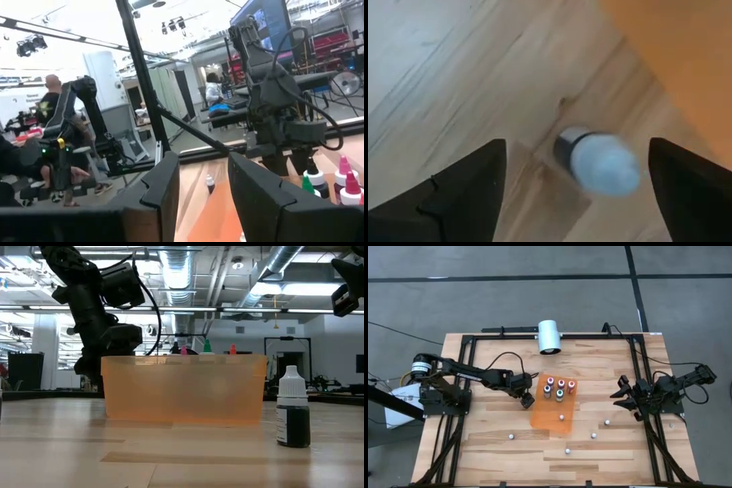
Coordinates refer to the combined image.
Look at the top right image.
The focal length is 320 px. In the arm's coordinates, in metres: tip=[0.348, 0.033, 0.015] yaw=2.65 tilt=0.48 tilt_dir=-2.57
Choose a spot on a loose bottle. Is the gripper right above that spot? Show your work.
Loose bottle: pixel (597, 160)
Going straight down, the gripper lands at: (580, 154)
Error right in the picture: about -0.001 m
Error up in the picture: about 0.000 m
Picture right, in the arm's axes = (cos(yaw), sin(yaw)) = (cos(2.65), sin(2.65)) = (-0.882, 0.472)
Picture up, in the arm's axes = (-sin(yaw), cos(yaw)) = (-0.472, -0.882)
Move = error right * picture right + error up * picture up = -0.001 * (-0.882, 0.472) + 0.000 * (-0.472, -0.882) = (0.001, 0.000) m
New position = tip + move = (0.348, 0.033) + (0.001, 0.000) = (0.349, 0.033) m
Distance to move = sqrt(0.001^2 + 0.000^2) = 0.001 m
Lined up (within 0.02 m)? 0.001 < 0.02, so yes
